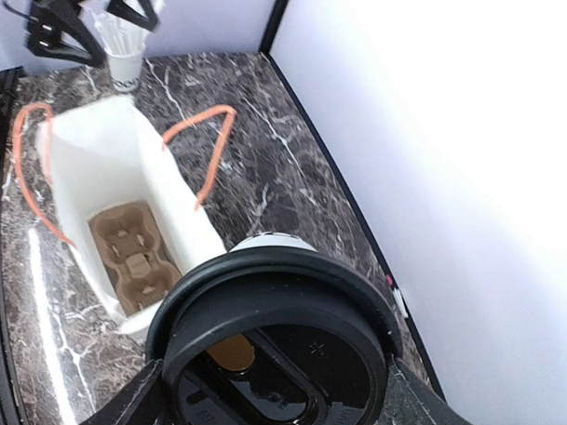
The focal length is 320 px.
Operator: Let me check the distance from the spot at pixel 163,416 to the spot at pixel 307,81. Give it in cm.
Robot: 83.0
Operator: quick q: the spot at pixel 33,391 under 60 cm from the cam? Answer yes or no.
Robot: Yes
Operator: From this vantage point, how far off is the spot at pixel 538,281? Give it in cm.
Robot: 37.6
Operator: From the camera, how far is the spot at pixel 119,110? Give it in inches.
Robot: 12.3
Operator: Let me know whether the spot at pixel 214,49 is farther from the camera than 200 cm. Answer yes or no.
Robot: No
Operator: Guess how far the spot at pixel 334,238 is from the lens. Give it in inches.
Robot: 25.1
